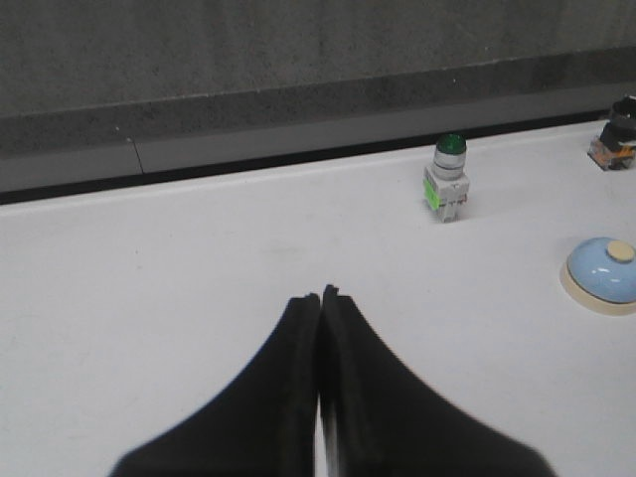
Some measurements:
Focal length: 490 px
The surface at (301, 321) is 237 mm above the work surface.
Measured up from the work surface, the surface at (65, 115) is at 93 mm.
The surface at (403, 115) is 47 mm above the work surface.
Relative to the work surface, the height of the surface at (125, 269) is 0 mm.
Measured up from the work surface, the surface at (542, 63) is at 85 mm.
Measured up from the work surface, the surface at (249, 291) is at 0 mm.
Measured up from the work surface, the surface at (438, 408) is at 258 mm.
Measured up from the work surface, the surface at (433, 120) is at 33 mm.
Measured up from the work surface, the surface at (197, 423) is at 262 mm.
